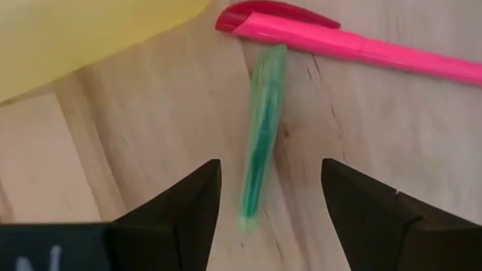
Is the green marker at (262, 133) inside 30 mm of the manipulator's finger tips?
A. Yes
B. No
A. Yes
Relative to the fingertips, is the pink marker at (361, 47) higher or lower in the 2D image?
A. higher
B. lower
A. higher
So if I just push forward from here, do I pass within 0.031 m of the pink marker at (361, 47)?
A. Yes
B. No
B. No
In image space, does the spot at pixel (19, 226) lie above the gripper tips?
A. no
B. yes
A. no
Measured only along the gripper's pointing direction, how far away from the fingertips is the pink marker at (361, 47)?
2.3 cm.
